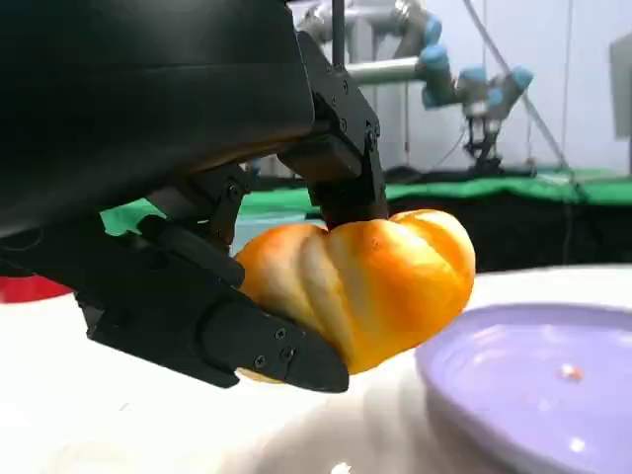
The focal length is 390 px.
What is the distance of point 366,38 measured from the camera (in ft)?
4.436

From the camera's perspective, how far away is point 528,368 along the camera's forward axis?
245 mm

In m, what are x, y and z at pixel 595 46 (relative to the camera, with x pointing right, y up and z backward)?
(1.093, 0.766, -1.530)

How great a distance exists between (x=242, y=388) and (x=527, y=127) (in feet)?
6.371

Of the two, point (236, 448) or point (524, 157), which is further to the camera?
point (524, 157)

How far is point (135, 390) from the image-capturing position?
10.11 inches

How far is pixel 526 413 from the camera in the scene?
20.3cm

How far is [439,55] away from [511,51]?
73.4 cm

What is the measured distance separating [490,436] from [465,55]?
1764 millimetres

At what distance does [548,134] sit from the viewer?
1760mm

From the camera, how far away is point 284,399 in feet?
0.781

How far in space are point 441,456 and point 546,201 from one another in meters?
0.704

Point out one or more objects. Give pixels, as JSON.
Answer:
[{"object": "roll", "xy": [360, 281]}]

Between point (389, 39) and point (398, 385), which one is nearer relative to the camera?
point (398, 385)

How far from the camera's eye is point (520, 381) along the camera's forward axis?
9.14 inches

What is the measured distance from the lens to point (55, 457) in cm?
19.4

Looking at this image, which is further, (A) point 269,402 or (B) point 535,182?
(B) point 535,182

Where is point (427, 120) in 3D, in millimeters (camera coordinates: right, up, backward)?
(412, 460, -1513)
